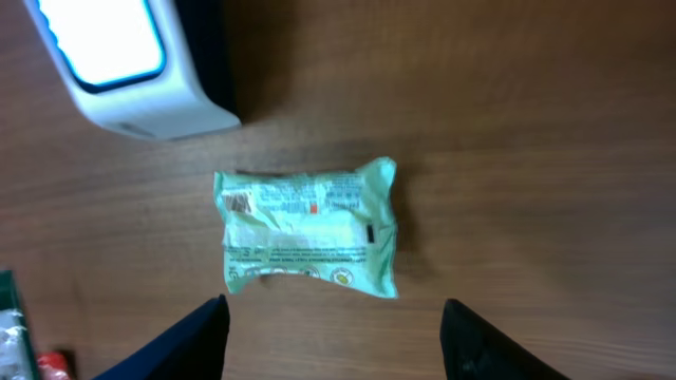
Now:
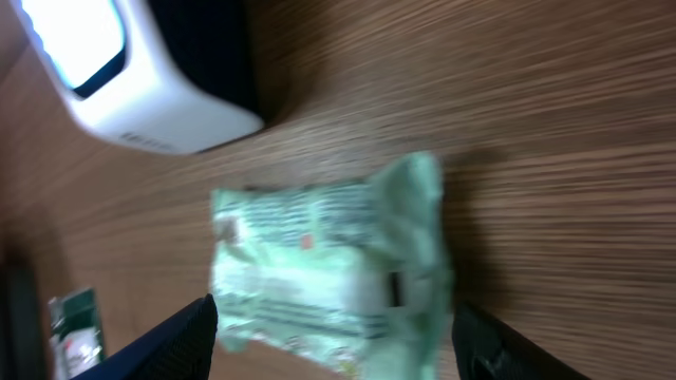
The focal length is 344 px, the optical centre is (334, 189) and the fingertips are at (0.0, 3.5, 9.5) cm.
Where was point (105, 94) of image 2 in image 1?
[123, 94]
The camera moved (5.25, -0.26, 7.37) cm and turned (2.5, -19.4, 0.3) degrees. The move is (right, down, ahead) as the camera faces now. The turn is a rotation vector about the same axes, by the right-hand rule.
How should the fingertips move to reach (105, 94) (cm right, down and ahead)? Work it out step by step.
Same point in image 1: (123, 94)
Lens distortion: small
With the camera's turn undone = (123, 94) rotated by (-2.5, 19.4, -0.3) degrees = (261, 122)
Parallax in x = 261 - 105 = 156 px
Pixels from centre = 261 - 334 = -73 px
Depth = (focal length * move right - pixels from centre * move ahead) / parallax = (344 * 5.25 - (-73) * 7.37) / 156 = (1806 - (-538.01)) / 156 = 2344.01 / 156 = 15.0 cm
Right of the camera = (x - centre x) * depth / focal length = (105 - 334) * 15.0 / 344 = -10.0 cm
Down from the camera = (y - centre y) * depth / focal length = (94 - 189) * 15.0 / 344 = -4.1 cm
From the fingertips = (right, down, depth) - fingertips = (-10.0, -4.1, 15.0) - (0.0, 3.5, 9.5) = (-10.0, -7.6, 5.5) cm
Would closing now pinch that exact spot? no
